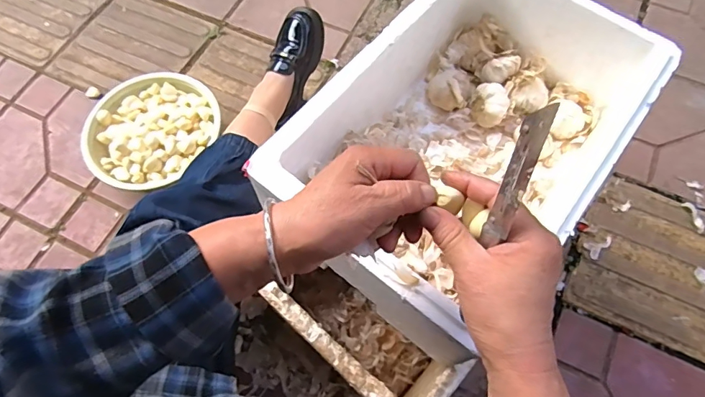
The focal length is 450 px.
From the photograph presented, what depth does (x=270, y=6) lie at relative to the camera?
43.27 inches

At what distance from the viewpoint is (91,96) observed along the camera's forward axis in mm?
1010

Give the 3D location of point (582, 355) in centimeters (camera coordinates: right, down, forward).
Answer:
(39.8, 27.2, 77.3)

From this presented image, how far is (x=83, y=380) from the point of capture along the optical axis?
26.0 cm

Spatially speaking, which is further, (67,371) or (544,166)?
(544,166)

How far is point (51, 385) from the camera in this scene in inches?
10.13

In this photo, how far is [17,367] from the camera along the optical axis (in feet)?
0.803

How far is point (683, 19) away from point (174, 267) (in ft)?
4.282

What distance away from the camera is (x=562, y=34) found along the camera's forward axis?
1.932 feet

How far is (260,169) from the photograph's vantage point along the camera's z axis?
44.8 cm

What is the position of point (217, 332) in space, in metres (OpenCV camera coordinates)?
(-0.089, 0.089, 0.297)

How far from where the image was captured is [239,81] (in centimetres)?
101.8

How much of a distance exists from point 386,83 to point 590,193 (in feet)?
0.898

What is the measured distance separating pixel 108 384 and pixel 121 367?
15 mm

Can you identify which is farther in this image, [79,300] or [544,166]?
[544,166]

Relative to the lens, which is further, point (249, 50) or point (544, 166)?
point (249, 50)

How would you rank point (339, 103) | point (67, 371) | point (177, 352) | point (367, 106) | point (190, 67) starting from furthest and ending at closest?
point (190, 67) → point (367, 106) → point (339, 103) → point (177, 352) → point (67, 371)

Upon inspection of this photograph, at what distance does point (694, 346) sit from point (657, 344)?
0.065m

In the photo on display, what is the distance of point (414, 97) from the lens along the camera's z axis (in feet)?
2.165

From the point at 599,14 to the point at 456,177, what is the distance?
1.277 ft

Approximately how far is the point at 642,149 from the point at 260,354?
2.873 ft

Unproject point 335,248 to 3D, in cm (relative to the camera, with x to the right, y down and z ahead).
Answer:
(-1.0, 3.1, 27.4)

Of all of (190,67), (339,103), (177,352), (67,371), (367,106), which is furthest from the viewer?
(190,67)
